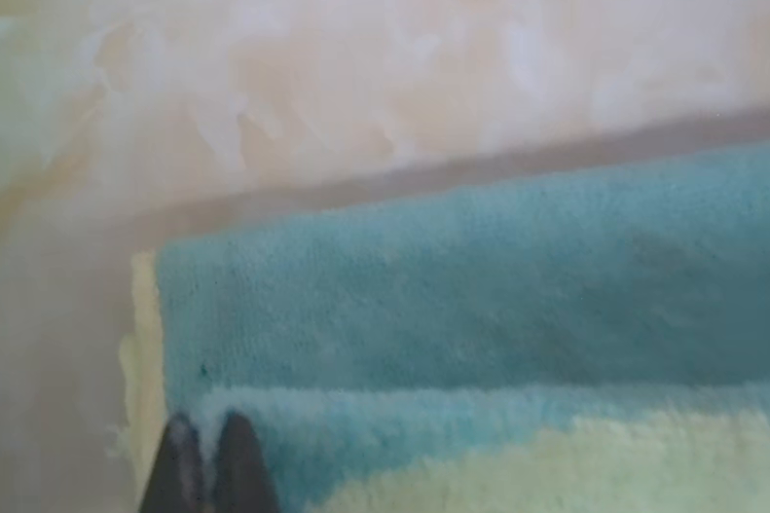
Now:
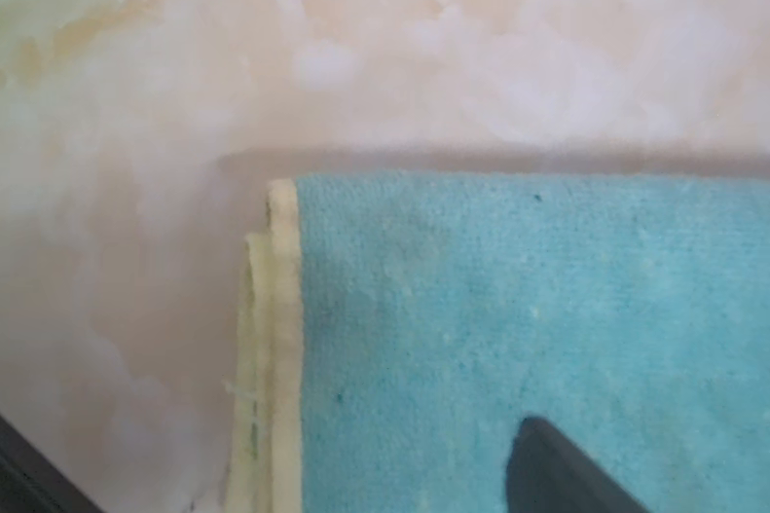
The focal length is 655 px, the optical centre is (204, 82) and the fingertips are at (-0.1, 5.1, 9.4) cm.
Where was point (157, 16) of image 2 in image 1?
[86, 178]
